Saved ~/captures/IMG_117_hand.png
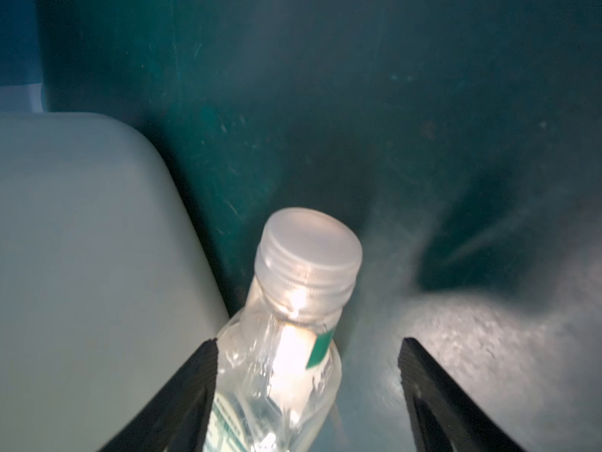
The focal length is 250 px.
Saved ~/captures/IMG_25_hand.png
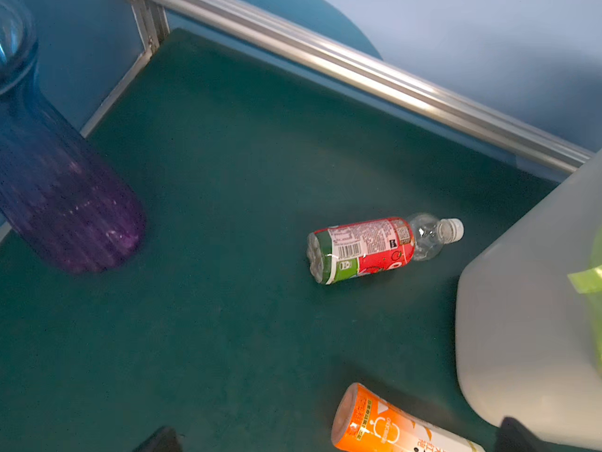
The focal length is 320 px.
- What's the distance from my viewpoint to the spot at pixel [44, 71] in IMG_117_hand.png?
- Depth: 0.240 metres.
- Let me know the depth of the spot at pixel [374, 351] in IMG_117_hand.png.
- Depth: 0.129 metres.
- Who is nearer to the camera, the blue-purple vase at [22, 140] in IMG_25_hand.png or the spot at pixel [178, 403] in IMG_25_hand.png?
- Pretty sure it's the blue-purple vase at [22, 140] in IMG_25_hand.png.
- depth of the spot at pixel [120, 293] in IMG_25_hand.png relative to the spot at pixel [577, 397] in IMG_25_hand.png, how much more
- The gap is 0.165 metres.
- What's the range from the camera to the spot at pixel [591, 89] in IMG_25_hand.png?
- It's about 0.389 metres away.
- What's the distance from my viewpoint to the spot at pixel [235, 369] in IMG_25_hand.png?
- The camera is 0.333 metres from the spot at pixel [235, 369] in IMG_25_hand.png.
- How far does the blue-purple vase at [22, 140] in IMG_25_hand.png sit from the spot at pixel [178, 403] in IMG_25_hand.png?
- About 0.240 metres apart.
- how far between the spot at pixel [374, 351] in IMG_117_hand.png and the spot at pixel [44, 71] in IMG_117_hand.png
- I'd say 0.365 metres.
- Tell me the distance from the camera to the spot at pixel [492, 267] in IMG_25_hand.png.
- About 0.312 metres.
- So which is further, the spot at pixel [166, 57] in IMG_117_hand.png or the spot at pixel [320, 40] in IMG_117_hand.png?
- The spot at pixel [166, 57] in IMG_117_hand.png is farther.
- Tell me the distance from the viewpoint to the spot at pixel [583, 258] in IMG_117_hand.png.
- Roughly 0.070 metres.
